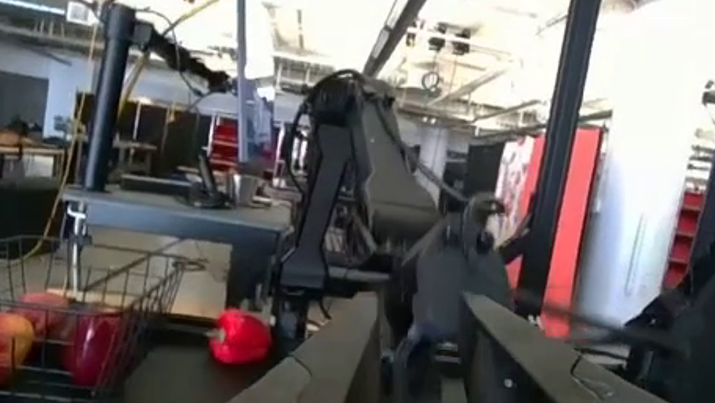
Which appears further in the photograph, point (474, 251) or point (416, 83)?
point (416, 83)

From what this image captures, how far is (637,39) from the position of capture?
12.783ft

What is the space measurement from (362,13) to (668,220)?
2940 millimetres

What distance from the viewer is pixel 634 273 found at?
3.758 m

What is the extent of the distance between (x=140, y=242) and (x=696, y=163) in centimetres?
396.2

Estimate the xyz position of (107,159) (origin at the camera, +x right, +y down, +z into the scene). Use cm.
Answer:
(-55.2, -9.2, 114.1)

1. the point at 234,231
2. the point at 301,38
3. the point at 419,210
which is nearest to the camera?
the point at 419,210

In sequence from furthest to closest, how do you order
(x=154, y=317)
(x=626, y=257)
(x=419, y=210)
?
(x=626, y=257)
(x=154, y=317)
(x=419, y=210)

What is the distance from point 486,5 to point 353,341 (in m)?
4.918

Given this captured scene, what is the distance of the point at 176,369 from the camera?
62.9 centimetres

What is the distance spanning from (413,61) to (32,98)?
357.4 centimetres

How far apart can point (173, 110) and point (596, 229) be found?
12.673 feet

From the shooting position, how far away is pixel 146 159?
15.665ft

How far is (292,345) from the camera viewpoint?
0.737 meters

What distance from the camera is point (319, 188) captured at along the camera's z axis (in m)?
0.639

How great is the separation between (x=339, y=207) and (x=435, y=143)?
446.0cm

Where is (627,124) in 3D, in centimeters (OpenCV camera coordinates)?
(210.7, -59.7, 389.8)

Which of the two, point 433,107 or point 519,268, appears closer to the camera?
point 519,268

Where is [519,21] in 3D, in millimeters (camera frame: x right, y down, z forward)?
(1499, -1660, 4700)

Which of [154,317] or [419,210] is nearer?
[419,210]

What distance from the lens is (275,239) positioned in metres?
1.051

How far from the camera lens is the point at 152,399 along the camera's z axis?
1.790ft

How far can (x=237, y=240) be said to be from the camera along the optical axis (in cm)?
105.5
